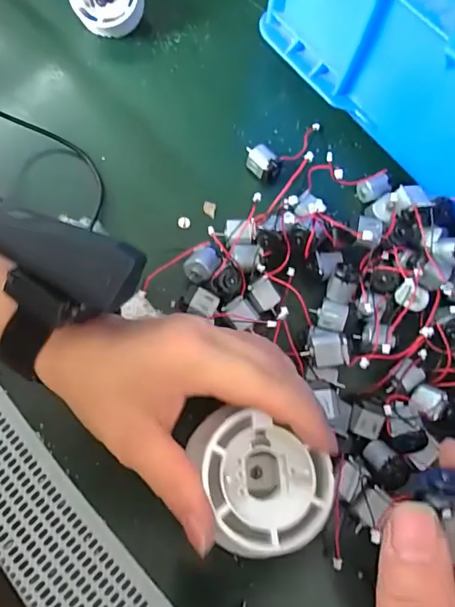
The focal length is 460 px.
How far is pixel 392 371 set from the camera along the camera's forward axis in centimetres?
27.9

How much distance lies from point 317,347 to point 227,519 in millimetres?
113

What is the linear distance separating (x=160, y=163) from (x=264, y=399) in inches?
8.36

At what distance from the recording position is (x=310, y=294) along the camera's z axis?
30.7cm

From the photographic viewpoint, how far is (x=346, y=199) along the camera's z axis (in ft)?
1.081

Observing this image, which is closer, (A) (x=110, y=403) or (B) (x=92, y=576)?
(A) (x=110, y=403)

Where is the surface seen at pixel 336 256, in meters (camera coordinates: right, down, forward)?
(0.071, -0.032, 0.301)

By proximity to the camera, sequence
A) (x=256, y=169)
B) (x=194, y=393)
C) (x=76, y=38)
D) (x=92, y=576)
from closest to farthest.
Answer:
(x=194, y=393), (x=92, y=576), (x=256, y=169), (x=76, y=38)

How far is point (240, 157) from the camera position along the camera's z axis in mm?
335

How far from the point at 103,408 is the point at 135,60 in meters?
0.293

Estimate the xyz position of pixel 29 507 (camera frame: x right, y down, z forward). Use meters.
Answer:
(-0.110, 0.111, 0.256)

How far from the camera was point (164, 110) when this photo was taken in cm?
34.6

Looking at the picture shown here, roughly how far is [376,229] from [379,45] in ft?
0.373

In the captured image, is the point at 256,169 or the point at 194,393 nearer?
the point at 194,393

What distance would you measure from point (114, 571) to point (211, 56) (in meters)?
0.365

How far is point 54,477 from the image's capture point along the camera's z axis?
0.262 meters

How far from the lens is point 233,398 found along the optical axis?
0.194m

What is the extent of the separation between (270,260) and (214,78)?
167 mm

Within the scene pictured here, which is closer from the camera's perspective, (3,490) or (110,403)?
(110,403)

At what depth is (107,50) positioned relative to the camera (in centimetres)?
36.2

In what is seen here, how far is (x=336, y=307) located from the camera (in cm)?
28.9

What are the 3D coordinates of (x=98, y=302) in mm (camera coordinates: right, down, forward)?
(-58, -1, 201)

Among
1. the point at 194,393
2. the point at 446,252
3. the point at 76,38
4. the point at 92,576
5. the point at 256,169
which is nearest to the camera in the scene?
the point at 194,393
